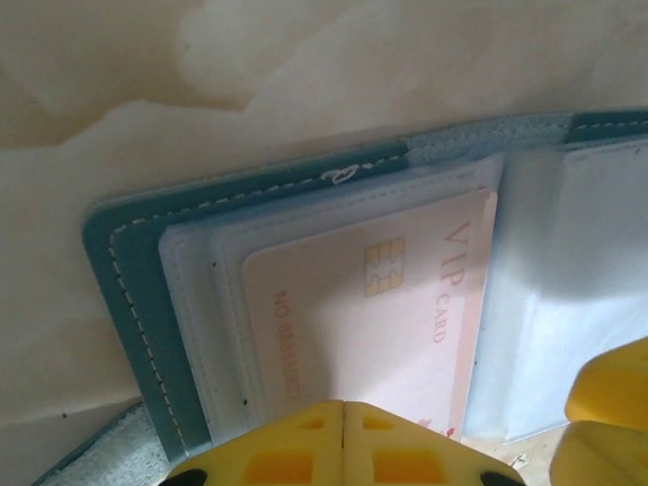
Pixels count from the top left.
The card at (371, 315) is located 2.5 centimeters from the end effector's fingertips.
